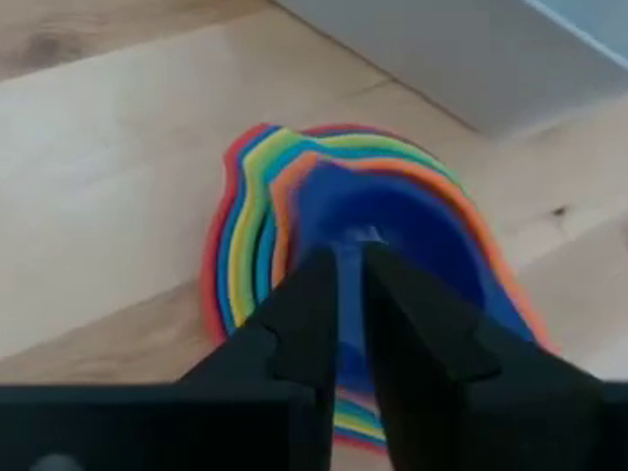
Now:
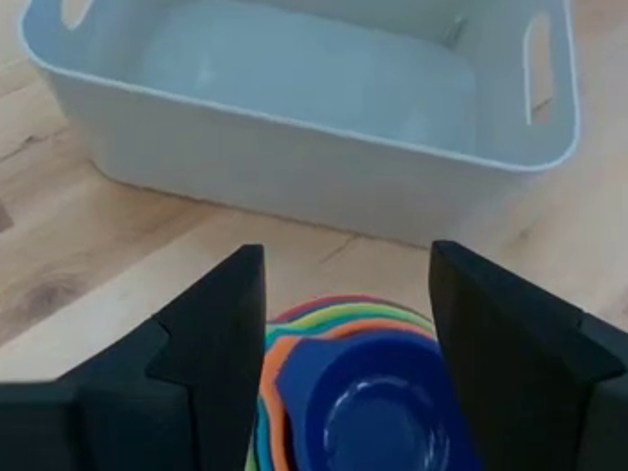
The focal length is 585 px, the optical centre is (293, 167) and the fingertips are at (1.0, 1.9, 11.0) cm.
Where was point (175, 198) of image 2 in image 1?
out of view
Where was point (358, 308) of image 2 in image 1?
[394, 146]
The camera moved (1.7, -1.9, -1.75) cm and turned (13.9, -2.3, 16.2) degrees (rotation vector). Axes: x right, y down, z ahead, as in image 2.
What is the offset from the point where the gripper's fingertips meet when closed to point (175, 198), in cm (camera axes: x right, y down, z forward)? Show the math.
Same point in image 1: out of view, so can't triangulate
Estimated depth ≈ 25.9 cm
Right of the camera = (x − centre x) × depth ÷ focal length = (175 − 293) × 25.9 ÷ 585 = -5.2 cm
Down from the camera = (y − centre y) × depth ÷ focal length = (198 − 167) × 25.9 ÷ 585 = 1.4 cm
From the fingertips = (right, down, depth) − fingertips = (-5.2, 1.4, 25.9) − (1.0, 1.9, 11.0) = (-6.2, -0.5, 14.9) cm
Between the fingers? no
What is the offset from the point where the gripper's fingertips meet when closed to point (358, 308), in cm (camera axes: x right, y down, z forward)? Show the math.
Same point in image 1: (394, 146)
Lens distortion: small
With the camera's turn undone = (394, 146) rotated by (-13.9, 2.3, -16.2) degrees = (430, 256)
Disparity in x = 430 − 358 = 72 px
Pixels from centre = 430 − 293 = 137 px
Depth = (focal length × move right − pixels from centre × move ahead) ÷ disparity = (585 × 1.7 − 137 × (-1.75)) ÷ 72 = (994.5 − (-239.75)) ÷ 72 = 1234.25 ÷ 72 = 17.1 cm
Right of the camera = (x − centre x) × depth ÷ focal length = (358 − 293) × 17.1 ÷ 585 = 1.9 cm
Down from the camera = (y − centre y) × depth ÷ focal length = (308 − 167) × 17.1 ÷ 585 = 4.1 cm
From the fingertips = (right, down, depth) − fingertips = (1.9, 4.1, 17.1) − (1.0, 1.9, 11.0) = (0.9, 2.2, 6.1) cm
Between the fingers? no
